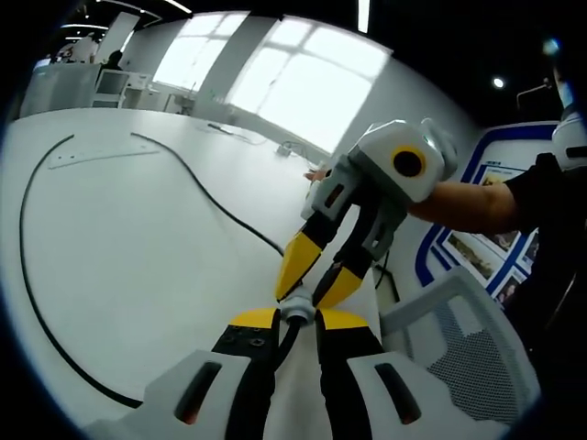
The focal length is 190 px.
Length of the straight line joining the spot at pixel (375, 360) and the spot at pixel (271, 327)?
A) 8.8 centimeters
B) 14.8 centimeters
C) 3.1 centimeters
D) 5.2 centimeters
D

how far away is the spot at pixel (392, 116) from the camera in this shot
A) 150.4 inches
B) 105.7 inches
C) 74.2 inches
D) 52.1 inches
C

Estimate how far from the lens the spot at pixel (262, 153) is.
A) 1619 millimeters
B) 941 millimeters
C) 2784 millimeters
B

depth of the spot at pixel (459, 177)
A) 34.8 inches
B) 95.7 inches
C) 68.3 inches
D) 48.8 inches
C

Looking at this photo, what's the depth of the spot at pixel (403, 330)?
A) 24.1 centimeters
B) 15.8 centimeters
A

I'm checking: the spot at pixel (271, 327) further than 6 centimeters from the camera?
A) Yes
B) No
A

